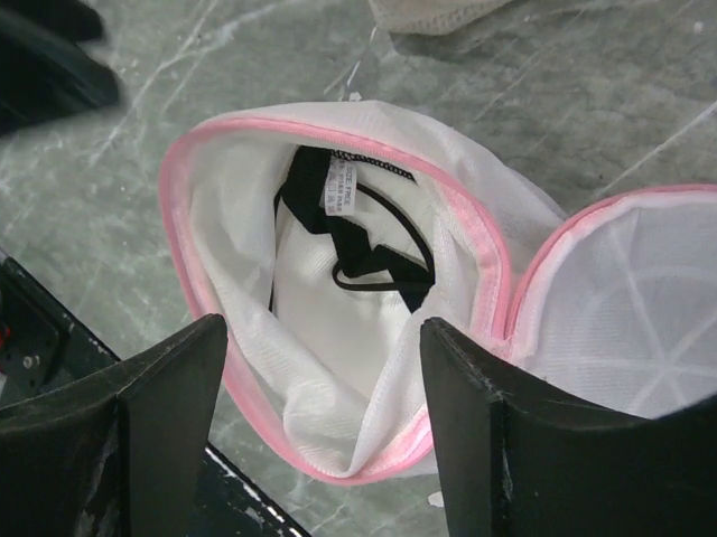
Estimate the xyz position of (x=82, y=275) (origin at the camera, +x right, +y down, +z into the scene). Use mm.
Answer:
(-233, 6, 399)

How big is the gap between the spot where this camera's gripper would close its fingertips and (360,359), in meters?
0.095

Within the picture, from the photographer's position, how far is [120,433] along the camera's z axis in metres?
0.077

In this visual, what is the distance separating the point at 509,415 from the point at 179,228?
197mm

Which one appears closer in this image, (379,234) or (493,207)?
(493,207)

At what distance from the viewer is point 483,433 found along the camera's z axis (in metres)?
0.084

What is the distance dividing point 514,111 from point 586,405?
0.720 ft

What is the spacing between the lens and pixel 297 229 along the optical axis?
247 millimetres

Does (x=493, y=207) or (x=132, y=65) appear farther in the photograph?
(x=132, y=65)

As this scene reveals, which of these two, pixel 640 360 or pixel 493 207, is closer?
pixel 493 207

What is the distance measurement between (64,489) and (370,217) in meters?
0.201

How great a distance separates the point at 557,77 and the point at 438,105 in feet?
0.209

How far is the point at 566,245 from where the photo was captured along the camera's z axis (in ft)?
0.655

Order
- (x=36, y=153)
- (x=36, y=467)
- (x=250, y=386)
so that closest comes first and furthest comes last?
(x=36, y=467) < (x=250, y=386) < (x=36, y=153)

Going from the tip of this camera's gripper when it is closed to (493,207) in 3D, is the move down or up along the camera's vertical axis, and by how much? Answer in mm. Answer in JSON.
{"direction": "up", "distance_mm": 42}

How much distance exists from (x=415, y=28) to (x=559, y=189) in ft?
0.403

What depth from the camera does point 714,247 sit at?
0.681 ft

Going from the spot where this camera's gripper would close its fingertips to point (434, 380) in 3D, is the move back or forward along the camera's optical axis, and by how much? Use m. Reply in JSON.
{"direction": "back", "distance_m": 0.025}

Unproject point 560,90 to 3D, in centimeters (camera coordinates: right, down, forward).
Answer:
(10.6, -9.4, 25.7)

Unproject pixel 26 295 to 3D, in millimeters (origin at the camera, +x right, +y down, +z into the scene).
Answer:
(-295, 24, 418)

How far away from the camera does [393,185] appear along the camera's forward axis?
0.239 m

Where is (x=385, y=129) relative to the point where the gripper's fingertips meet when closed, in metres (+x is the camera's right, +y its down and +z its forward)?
(0.021, -0.072, 0.038)

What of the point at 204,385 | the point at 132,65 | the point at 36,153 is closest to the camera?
the point at 204,385

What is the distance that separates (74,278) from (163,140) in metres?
0.145

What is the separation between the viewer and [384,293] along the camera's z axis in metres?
0.254

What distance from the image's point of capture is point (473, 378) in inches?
3.67

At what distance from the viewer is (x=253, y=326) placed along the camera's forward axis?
0.229 metres
